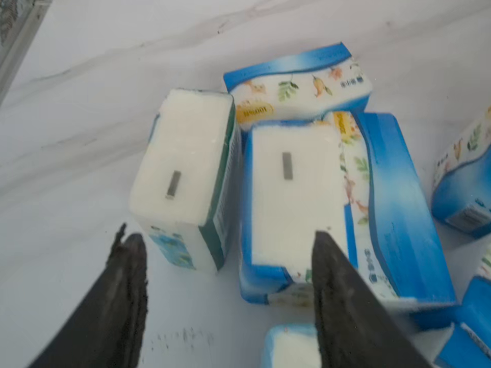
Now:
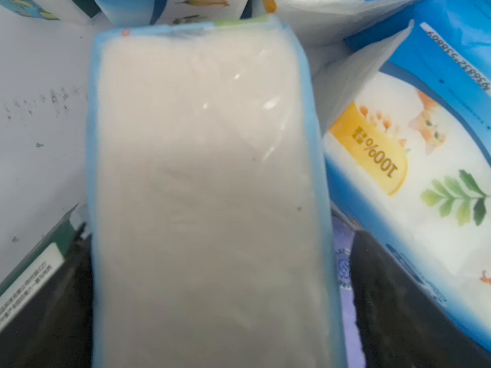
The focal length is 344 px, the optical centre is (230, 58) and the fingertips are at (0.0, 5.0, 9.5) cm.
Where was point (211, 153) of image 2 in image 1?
out of view
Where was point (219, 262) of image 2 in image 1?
out of view
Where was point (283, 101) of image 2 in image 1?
out of view
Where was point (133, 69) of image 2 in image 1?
[289, 352]
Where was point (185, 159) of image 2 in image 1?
out of view
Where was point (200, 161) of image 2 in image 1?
out of view
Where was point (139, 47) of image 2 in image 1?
[292, 339]
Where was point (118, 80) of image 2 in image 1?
[282, 358]
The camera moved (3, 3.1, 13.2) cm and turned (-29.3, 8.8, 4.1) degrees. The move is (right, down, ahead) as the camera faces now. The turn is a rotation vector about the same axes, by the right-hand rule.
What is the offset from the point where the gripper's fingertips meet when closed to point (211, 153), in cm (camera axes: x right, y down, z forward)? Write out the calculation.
Same point in image 1: out of view, so can't triangulate
Depth by eye ≈ 7.6 cm
Right of the camera = (x - centre x) · depth / focal length = (211 - 230) · 7.6 / 344 = -0.4 cm
Down from the camera = (y - centre y) · depth / focal length = (153 - 58) · 7.6 / 344 = 2.1 cm
From the fingertips = (right, down, depth) - fingertips = (-0.4, 2.1, 7.6) - (0.0, 5.0, 9.5) = (-0.4, -2.9, -1.9) cm
Between the fingers? no
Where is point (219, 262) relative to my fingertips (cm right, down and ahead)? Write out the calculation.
Same point in image 1: out of view, so can't triangulate
Depth by eye ≈ 7.2 cm
Right of the camera ≈ -0.2 cm
Down from the camera ≈ 4.0 cm
From the fingertips = (right, down, depth) - fingertips = (-0.2, 4.0, 7.2) - (0.0, 5.0, 9.5) = (-0.2, -1.0, -2.3) cm
Between the fingers? no
